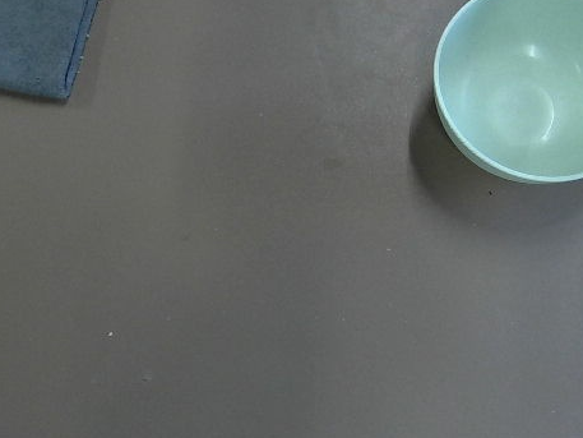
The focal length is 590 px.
Input: What's the depth of point (218, 150) in this frame, in cm?
Output: Roughly 41.1 cm.
Input: Tell me the distance from the viewpoint to point (248, 74). Measure in cm.
Output: Roughly 42.1 cm.
Input: Tell me the distance from the viewpoint to point (419, 27). Measure in cm.
Output: Roughly 42.2 cm.
